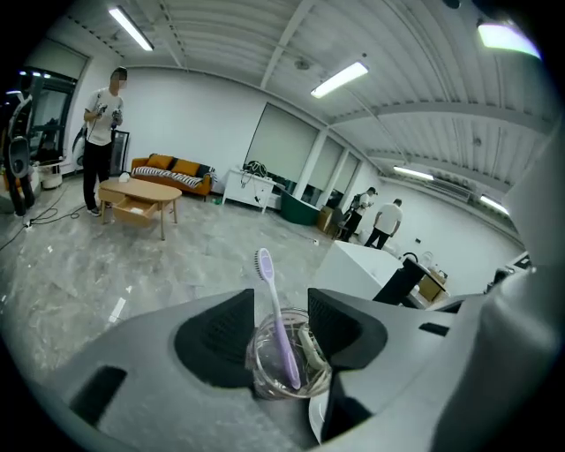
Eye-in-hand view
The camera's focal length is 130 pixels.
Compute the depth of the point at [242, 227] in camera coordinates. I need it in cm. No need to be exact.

208 cm

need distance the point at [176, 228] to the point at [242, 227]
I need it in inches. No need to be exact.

38 in

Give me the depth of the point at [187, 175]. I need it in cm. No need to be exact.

225 cm

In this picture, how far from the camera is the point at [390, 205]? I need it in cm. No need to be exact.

259 cm

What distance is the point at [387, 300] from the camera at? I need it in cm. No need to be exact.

20 cm

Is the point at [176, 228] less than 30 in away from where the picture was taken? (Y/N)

N

